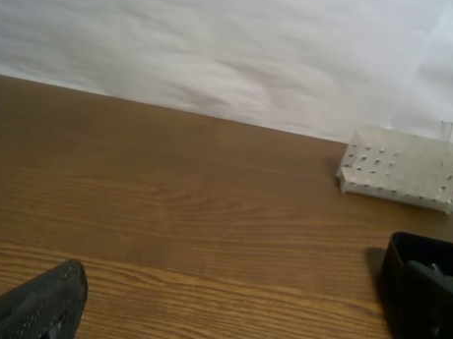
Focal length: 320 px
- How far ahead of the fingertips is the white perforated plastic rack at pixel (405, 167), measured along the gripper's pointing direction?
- 353 mm
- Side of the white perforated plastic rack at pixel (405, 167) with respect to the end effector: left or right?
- right
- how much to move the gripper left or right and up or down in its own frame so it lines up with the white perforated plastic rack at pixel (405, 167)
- right: 218 mm / down: 138 mm
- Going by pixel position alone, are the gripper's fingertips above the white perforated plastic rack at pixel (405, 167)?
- no
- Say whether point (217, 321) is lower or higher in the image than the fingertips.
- lower
